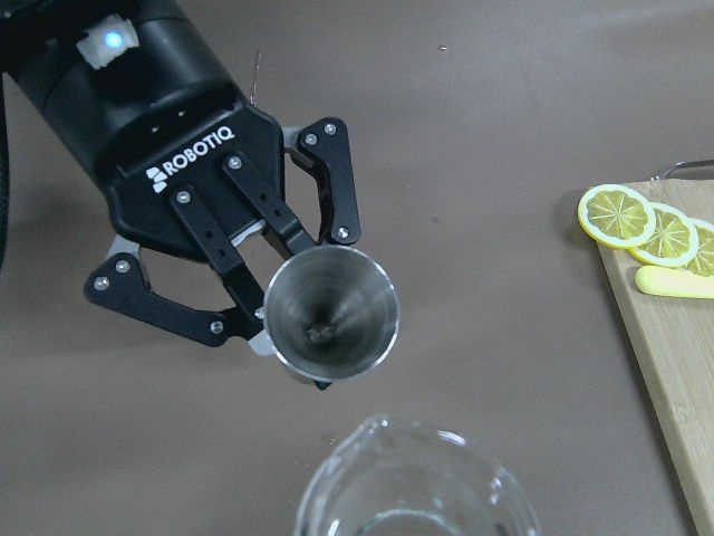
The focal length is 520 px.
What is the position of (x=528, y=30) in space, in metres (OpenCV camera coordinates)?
(0.171, -0.237, 0.519)

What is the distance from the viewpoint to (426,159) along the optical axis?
0.450 metres

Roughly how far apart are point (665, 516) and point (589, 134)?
31.5 cm

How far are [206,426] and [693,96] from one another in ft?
1.734

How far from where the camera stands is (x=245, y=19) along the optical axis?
1.643ft

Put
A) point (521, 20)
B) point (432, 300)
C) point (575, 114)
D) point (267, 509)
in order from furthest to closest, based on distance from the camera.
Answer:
point (521, 20)
point (575, 114)
point (432, 300)
point (267, 509)

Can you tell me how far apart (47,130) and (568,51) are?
0.488 meters

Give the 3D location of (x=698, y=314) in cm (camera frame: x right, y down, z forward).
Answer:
(25.7, 3.6, 38.8)

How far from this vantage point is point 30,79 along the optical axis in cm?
19.7

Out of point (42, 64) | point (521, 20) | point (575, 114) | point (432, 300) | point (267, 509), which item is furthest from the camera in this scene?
point (521, 20)

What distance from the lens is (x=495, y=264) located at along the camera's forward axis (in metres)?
0.414

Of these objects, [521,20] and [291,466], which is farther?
[521,20]

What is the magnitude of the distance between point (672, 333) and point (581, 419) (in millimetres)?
94

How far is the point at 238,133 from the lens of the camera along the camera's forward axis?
222mm

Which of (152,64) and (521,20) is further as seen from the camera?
(521,20)

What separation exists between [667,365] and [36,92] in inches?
16.22

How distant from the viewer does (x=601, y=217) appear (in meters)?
0.411

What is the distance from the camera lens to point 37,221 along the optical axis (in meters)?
0.403

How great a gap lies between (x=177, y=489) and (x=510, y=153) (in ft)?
1.223

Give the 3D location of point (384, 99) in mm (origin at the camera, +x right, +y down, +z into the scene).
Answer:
(24, -153, 473)

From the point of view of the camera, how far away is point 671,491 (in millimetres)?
354

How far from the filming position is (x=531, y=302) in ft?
1.323

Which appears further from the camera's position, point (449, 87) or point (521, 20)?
point (521, 20)
